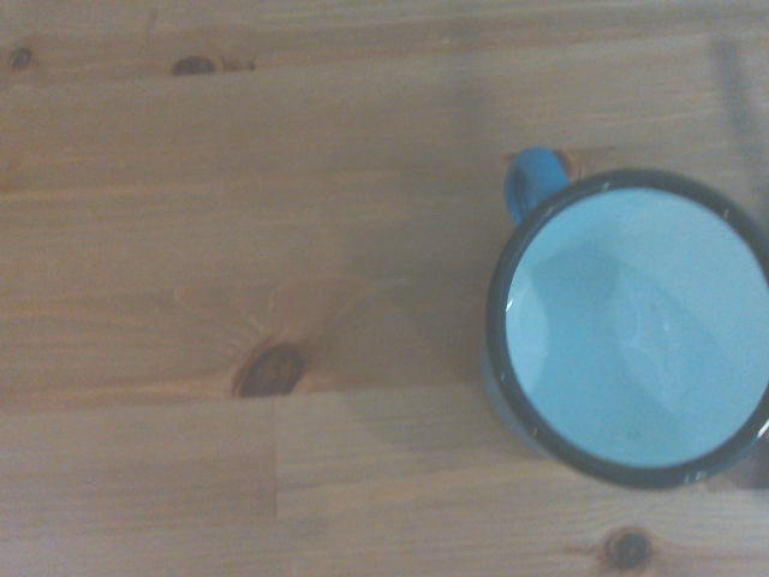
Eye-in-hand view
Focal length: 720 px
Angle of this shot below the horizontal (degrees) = 78°
